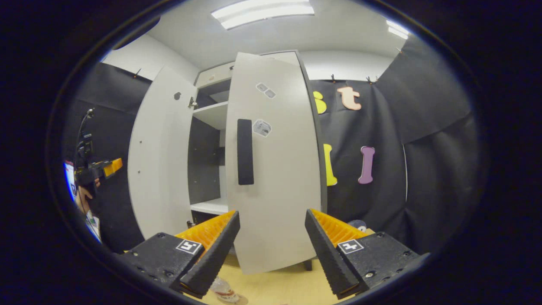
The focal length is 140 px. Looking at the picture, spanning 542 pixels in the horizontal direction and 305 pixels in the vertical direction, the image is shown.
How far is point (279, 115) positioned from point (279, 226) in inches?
13.15

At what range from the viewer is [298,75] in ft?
1.395

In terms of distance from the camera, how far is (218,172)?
73.9 centimetres

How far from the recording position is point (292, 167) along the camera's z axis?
0.349 m

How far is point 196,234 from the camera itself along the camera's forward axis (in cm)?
8.3

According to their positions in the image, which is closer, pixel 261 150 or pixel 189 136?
pixel 261 150

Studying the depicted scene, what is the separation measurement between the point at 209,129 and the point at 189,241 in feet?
2.268

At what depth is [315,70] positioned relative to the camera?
1037 millimetres

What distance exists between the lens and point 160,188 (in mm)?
346

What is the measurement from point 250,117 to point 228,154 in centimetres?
11.8

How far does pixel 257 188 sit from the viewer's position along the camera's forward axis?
30.9 cm

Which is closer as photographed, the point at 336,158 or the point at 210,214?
the point at 210,214

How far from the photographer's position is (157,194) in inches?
12.82

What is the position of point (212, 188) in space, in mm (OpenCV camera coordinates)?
(-309, 216, 668)

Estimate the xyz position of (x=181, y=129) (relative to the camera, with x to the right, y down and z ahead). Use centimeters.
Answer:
(-36.0, -11.0, 47.0)

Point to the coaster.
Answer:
(232,298)

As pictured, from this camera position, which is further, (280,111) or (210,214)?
(210,214)

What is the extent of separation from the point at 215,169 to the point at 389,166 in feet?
3.731
